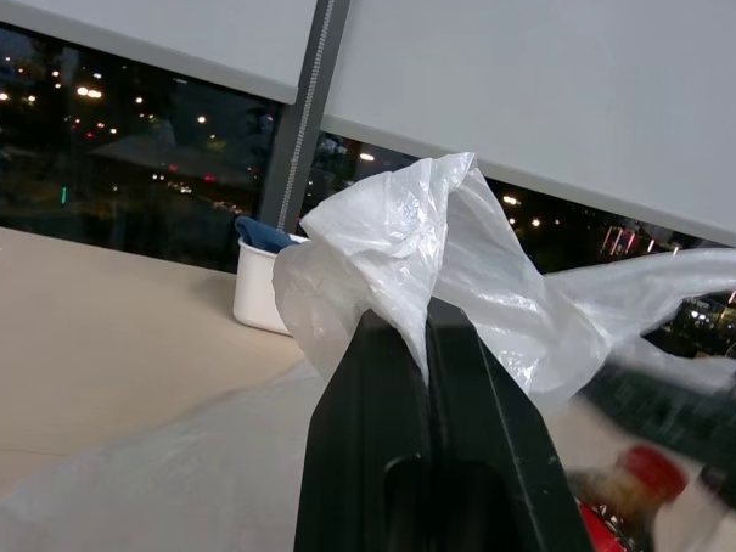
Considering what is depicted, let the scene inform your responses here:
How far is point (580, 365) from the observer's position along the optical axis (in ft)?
0.411

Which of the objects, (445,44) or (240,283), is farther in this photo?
(445,44)

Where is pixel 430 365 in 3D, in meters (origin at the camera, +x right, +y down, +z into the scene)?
(0.009, 0.013, 0.068)

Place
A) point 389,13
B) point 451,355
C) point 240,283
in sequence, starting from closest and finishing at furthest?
point 451,355
point 240,283
point 389,13

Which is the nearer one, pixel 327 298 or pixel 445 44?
pixel 327 298

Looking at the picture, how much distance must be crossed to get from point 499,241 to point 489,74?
87.1 cm

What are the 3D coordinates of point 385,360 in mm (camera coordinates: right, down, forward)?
(2, 12, 67)

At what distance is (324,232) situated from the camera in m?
0.084

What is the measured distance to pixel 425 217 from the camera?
0.091 meters

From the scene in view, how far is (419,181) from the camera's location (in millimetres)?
95

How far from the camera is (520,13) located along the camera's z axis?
2.790ft

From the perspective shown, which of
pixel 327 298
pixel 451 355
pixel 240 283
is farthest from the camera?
pixel 240 283

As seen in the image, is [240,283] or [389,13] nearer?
[240,283]

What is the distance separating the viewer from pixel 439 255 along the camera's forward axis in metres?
0.089

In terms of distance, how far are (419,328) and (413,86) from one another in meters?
0.894

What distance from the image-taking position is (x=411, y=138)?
3.009ft

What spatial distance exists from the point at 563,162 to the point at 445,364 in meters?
0.975

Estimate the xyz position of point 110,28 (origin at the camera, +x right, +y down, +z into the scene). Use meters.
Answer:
(-0.424, -0.408, 0.781)

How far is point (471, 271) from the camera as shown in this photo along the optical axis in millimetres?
118

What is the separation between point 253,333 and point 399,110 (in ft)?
1.883

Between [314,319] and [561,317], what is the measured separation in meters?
0.064

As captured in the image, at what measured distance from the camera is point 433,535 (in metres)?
0.063

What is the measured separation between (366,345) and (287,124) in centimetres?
83.3
